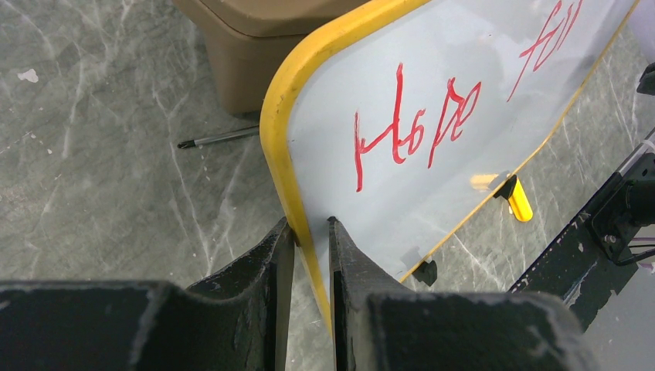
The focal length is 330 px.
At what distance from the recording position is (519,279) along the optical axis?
40.7 cm

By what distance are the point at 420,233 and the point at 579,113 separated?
0.404 metres

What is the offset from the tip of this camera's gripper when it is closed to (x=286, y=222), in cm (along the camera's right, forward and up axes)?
(-1.0, -1.9, 0.4)

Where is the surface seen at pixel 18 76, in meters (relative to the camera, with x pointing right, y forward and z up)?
(-0.241, 0.258, 0.087)

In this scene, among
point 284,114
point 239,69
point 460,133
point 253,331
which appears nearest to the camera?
point 253,331

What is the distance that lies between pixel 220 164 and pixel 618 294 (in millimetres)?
554

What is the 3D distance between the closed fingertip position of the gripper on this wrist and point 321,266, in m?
0.025

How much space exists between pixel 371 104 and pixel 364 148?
0.061 ft

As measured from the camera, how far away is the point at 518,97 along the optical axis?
0.704ft

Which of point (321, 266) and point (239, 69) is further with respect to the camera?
point (239, 69)

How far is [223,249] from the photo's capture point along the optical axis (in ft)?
0.963

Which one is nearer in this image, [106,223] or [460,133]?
[460,133]

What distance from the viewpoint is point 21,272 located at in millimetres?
244

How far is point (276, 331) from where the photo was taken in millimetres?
84

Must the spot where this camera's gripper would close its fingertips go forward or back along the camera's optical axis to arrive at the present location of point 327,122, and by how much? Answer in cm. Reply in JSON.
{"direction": "back", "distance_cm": 4.8}

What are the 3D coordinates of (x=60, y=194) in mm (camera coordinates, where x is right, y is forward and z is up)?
(-208, 257, -5)

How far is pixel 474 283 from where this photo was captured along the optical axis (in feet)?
1.253

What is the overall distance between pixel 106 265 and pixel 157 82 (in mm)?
160

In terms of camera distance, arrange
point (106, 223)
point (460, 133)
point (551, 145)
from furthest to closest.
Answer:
point (551, 145) → point (106, 223) → point (460, 133)

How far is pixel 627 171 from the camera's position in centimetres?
50.2

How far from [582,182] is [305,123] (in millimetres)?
525

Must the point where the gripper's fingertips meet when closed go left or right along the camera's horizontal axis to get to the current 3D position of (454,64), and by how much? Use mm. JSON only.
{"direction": "right", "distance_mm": 57}

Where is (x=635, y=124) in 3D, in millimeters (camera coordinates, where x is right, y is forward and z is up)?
(497, 530, 102)

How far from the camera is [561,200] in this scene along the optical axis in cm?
44.9

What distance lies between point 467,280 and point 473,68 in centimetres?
29.8

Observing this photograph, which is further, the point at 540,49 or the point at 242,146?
the point at 242,146

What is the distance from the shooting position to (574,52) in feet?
0.795
